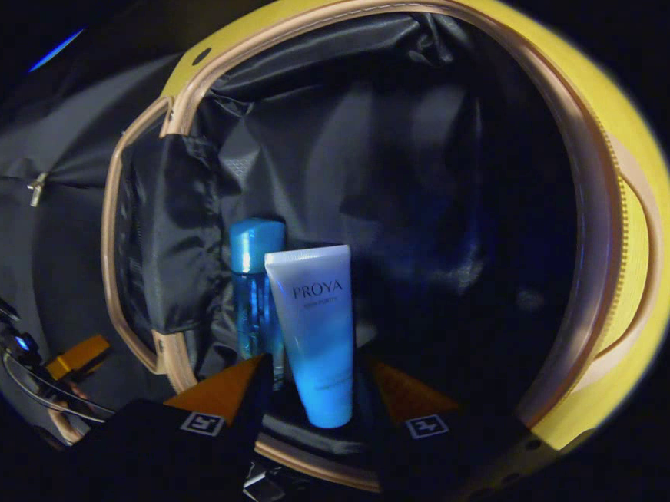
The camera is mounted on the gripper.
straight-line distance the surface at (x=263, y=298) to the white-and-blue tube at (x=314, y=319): 4.7cm
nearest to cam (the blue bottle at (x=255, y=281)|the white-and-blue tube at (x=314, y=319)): the white-and-blue tube
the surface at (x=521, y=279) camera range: 11.6cm
